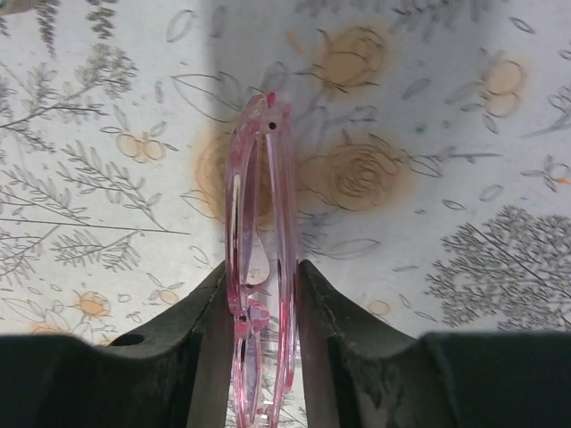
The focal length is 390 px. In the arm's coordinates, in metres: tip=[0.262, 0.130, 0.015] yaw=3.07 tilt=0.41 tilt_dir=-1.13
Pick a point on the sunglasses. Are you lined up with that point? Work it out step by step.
Sunglasses: pixel (285, 223)
Spot straight below the gripper: (271, 252)
Error right in the picture ≈ 0.005 m
Error up in the picture ≈ 0.013 m
Picture right, in the arm's axes = (cos(yaw), sin(yaw)) = (cos(3.07), sin(3.07)) = (-0.997, 0.072)
Picture up, in the arm's axes = (-sin(yaw), cos(yaw)) = (-0.072, -0.997)
Move = error right × picture right + error up × picture up = 0.005 × (-0.997, 0.072) + 0.013 × (-0.072, -0.997) = (-0.006, -0.013) m
Goal = tip + move = (0.262, 0.130) + (-0.006, -0.013) = (0.256, 0.117) m
Length of the move = √((-0.006)² + (-0.013)²) = 0.014 m
Lined up (within 0.02 m)? 0.014 < 0.02, so yes
